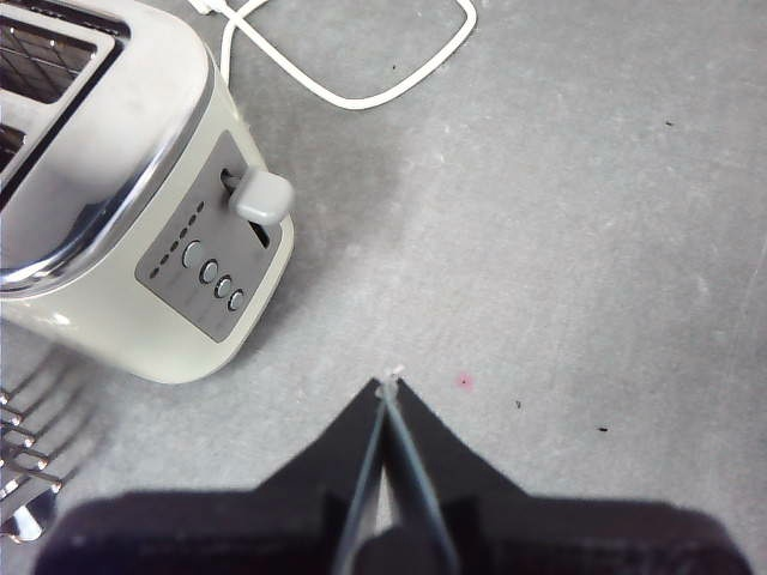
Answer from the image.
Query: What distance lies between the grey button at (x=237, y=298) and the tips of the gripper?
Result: about 21.0cm
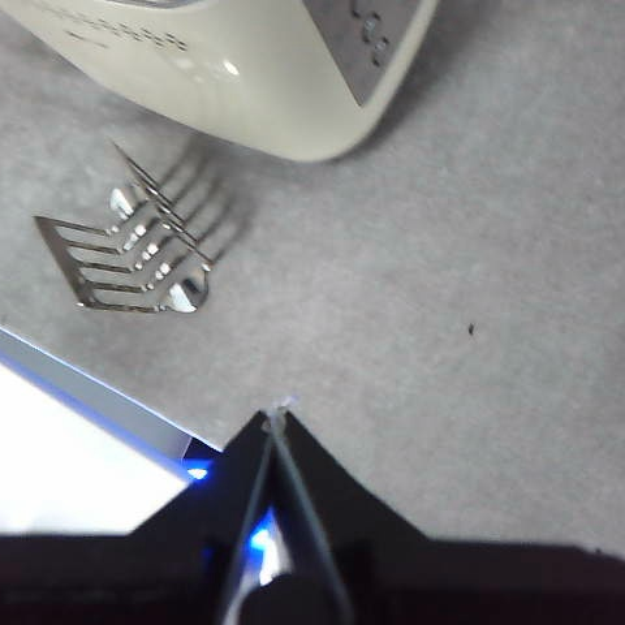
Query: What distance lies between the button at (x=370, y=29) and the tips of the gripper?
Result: about 22.8cm
